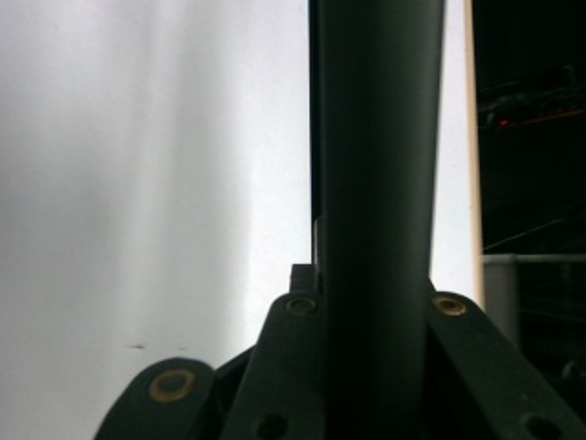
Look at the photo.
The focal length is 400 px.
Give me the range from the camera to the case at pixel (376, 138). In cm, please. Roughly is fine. Close to 4cm.
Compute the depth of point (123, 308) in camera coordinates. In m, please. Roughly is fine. Around 0.15m.
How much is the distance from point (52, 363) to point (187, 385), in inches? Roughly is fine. approx 4in
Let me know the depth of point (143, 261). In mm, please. Close to 154mm.
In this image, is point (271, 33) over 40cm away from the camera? No.
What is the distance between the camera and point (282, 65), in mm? It's roughly 222mm from the lens.
